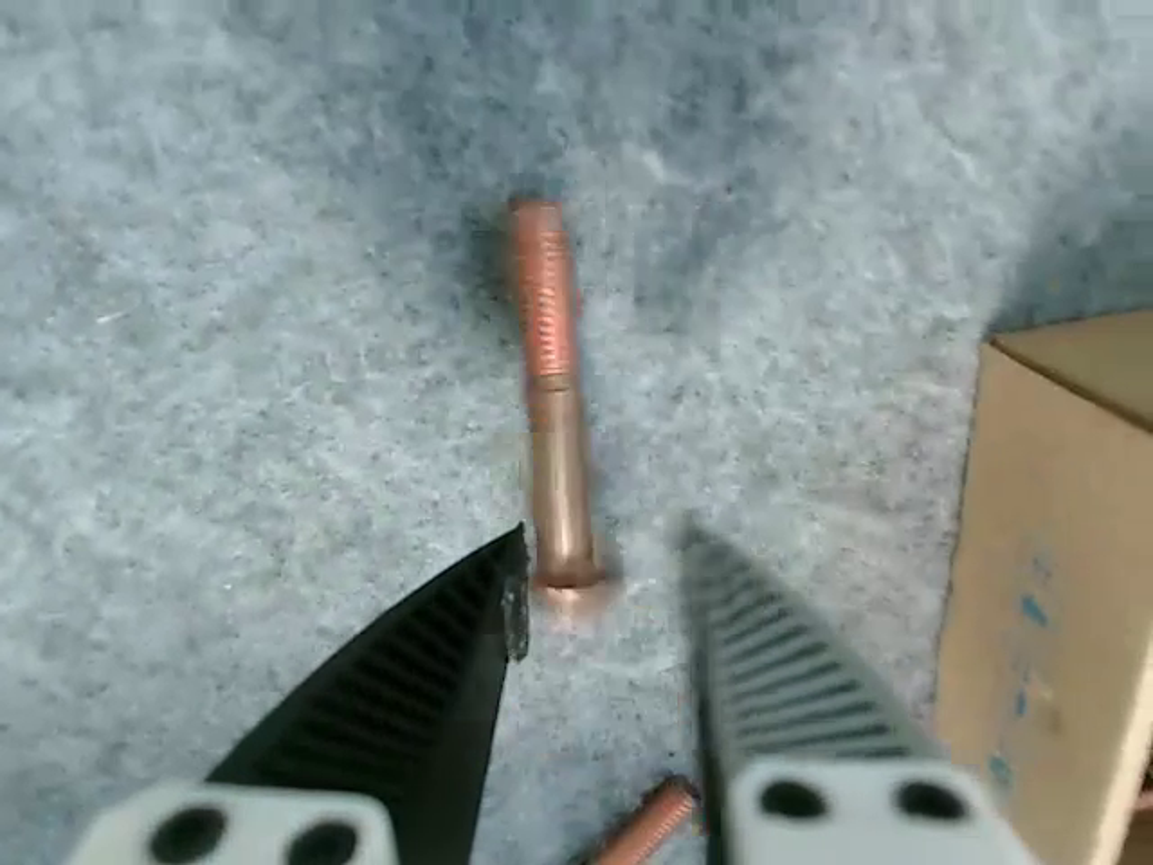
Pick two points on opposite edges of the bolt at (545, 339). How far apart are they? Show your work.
Actual size ≈ 7.3 cm
Edges: (531, 197), (571, 588)
Apparent size = sqrt((571 - 531)^2 + (588 - 197)^2) = 393 px
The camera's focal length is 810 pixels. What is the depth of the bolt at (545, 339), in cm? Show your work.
Depth = focal length * actual size / apparent size = 810 * 7.3 / 393 = 15.0 cm
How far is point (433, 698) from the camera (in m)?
0.10
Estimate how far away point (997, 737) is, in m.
0.17
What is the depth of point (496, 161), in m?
0.13
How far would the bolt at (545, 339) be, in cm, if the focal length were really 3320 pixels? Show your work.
Depth = focal length * actual size / apparent size = 3320 * 7.3 / 393 = 61.7 cm
